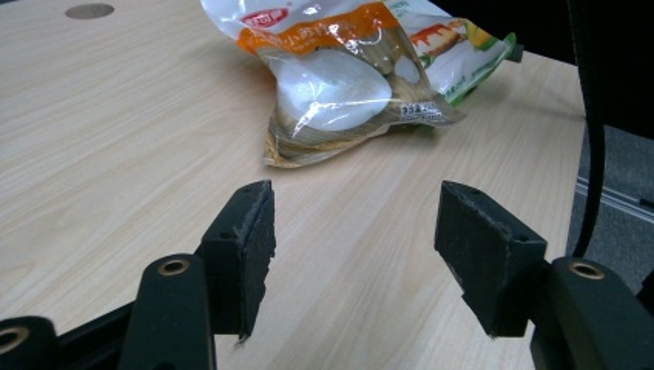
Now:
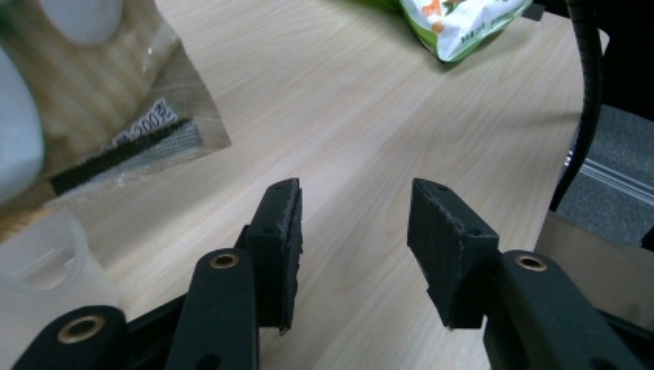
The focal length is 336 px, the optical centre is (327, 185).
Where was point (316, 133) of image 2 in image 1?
[285, 226]
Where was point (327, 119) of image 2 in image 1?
[297, 206]
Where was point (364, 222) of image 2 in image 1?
[343, 353]
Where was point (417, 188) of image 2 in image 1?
on the gripper
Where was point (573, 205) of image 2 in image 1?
hidden
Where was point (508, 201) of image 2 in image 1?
hidden
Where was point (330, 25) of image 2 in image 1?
hidden
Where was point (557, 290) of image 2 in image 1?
on the gripper
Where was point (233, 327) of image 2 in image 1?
on the gripper
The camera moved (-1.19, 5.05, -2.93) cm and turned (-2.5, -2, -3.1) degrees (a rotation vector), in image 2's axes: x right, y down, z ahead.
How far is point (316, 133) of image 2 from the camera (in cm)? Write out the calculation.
In image 1: (285, 226)
Lens distortion: small
With the camera's turn undone = (285, 226) rotated by (2.5, 2, 3.1) degrees = (295, 209)
Disparity in y = 209 - 133 = 76 px
Pixels from centre = 209 - 185 = 24 px
Depth = (focal length * move down - pixels from centre * move ahead) / disparity = (336 * 5.05 - 24 * (-2.93)) / 76 = (1696.8 - (-70.32)) / 76 = 1767.12 / 76 = 23.3 cm
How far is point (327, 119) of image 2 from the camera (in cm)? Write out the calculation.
In image 1: (297, 206)
Lens distortion: small
With the camera's turn undone = (297, 206) rotated by (2.5, 2, 3.1) degrees = (308, 190)
Disparity in y = 190 - 119 = 71 px
Pixels from centre = 190 - 185 = 5 px
Depth = (focal length * move down - pixels from centre * move ahead) / disparity = (336 * 5.05 - 5 * (-2.93)) / 71 = (1696.8 - (-14.65)) / 71 = 1711.45 / 71 = 24.1 cm
